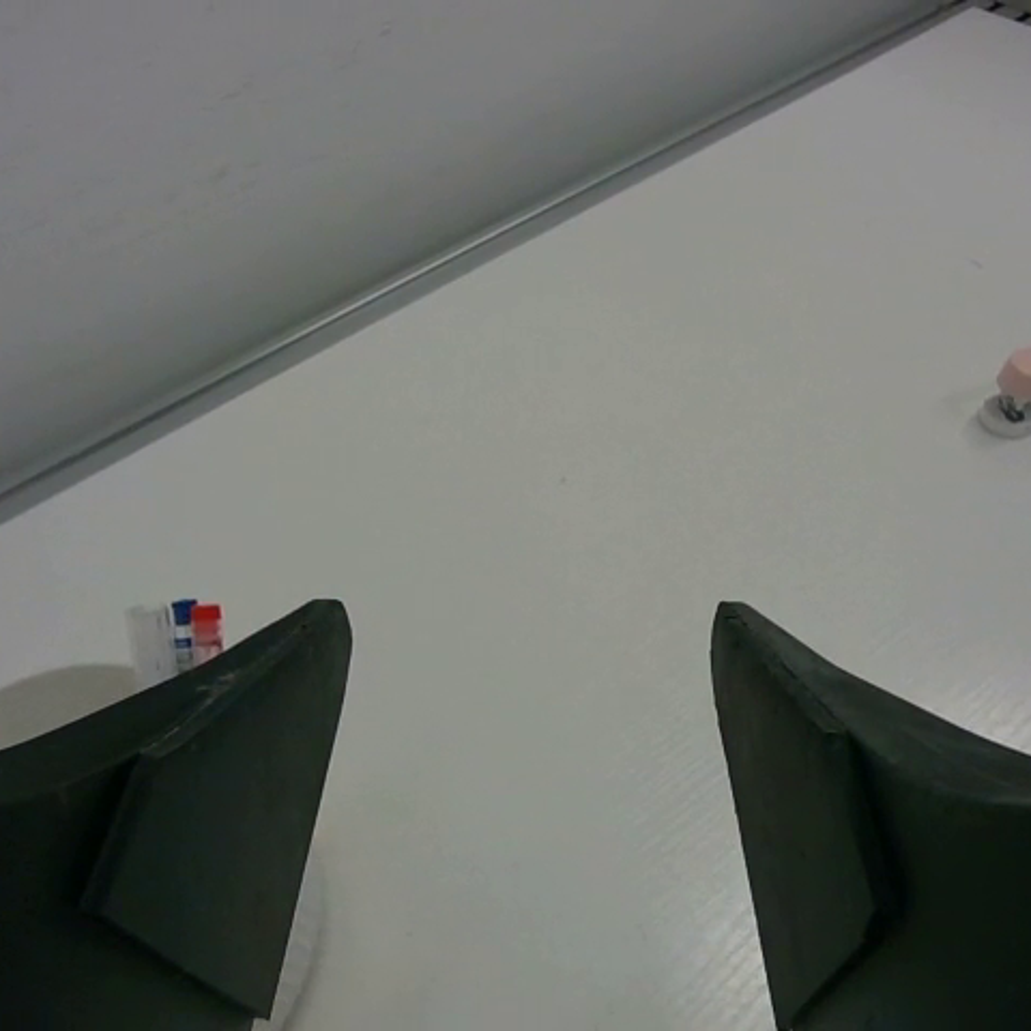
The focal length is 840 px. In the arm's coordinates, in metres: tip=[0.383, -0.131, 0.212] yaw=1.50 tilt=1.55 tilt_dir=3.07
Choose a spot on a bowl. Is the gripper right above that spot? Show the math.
Bowl: at (16, 696)
Where the gripper would land: (610, 916)
Error right in the image ~ -0.198 m
Error up in the image ~ 0.054 m
Image right, in the arm's axes = (cos(yaw), sin(yaw)) = (cos(1.50), sin(1.50)) = (0.071, 0.997)
Image up, in the arm's axes = (-sin(yaw), cos(yaw)) = (-0.997, 0.071)
Move = error right * image right + error up * image up = -0.198 * (0.071, 0.997) + 0.054 * (-0.997, 0.071) = (-0.068, -0.194) m
New position = tip + move = (0.383, -0.131) + (-0.068, -0.194) = (0.315, -0.325) m
Distance to move = sqrt((-0.068)**2 + (-0.194)**2) = 0.206 m
Lined up (within 0.02 m)? 0.206 >= 0.02, so no
